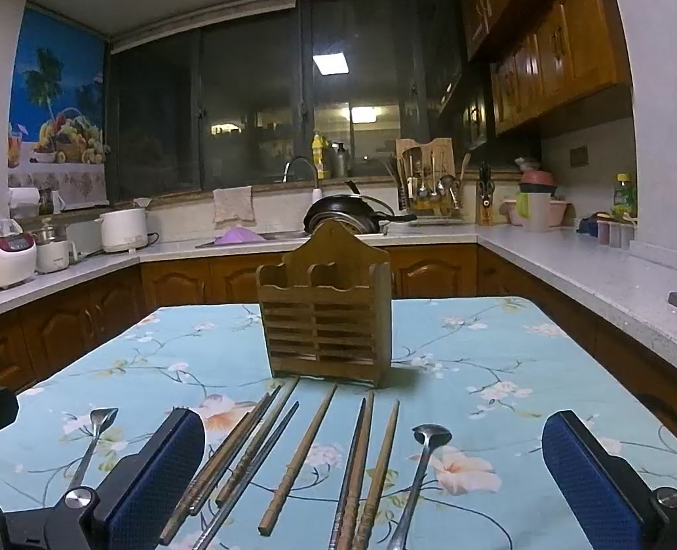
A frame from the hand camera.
Depth estimate for the spoon @ (411, 493), please. (Unit: m) Just the number.
0.261
Depth estimate for point (458, 398), please. (Unit: m) Just the number.
0.393
Depth estimate for point (675, 303), please. (Unit: m) Just the number.
0.434
